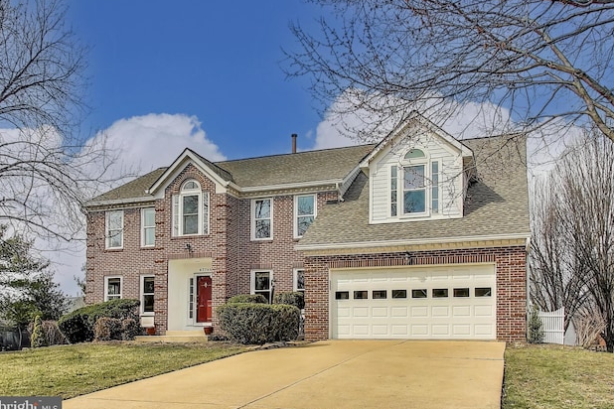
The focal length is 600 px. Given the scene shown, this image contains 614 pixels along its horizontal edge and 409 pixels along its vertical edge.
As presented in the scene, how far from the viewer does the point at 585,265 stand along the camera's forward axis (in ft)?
73.4

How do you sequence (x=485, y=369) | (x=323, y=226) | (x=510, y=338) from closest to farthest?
1. (x=485, y=369)
2. (x=510, y=338)
3. (x=323, y=226)

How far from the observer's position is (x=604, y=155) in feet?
70.6

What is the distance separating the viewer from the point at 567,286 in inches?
941

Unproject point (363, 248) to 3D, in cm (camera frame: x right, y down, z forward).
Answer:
(164, 129, 1756)

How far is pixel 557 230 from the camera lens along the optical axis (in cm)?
2415

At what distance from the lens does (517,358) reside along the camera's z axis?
40.1 ft

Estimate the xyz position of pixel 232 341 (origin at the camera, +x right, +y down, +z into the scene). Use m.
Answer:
(-2.09, 3.88, 16.90)

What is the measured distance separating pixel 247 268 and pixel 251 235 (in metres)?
1.22

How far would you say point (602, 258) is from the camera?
21050 mm

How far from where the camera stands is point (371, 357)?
12666 millimetres

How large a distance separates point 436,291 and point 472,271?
1.15m

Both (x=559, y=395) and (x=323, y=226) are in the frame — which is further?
(x=323, y=226)

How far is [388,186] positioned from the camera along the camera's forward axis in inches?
731

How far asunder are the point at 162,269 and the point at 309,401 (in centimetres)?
1460

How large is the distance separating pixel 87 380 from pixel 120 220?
14.0m

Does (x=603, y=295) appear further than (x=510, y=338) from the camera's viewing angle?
Yes

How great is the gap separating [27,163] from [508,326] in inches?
473

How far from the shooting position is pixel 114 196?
2488cm

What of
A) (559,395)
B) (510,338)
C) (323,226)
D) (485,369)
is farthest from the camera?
(323,226)

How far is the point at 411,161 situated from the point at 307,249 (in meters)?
4.12

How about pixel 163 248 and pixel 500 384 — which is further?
pixel 163 248

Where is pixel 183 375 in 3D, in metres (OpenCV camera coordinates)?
(-2.35, 3.25, 11.39)
